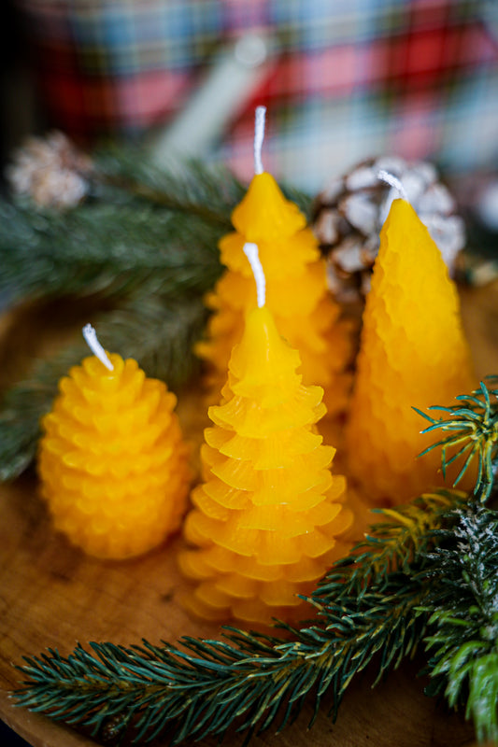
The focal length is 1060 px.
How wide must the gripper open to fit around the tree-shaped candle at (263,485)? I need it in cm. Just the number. 3.9
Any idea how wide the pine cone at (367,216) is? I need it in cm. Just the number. 4.6
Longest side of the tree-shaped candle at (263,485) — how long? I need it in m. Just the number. 0.102
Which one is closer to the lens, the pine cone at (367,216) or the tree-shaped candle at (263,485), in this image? tree-shaped candle
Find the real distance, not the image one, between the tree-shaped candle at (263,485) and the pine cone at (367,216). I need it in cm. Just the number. 10.3
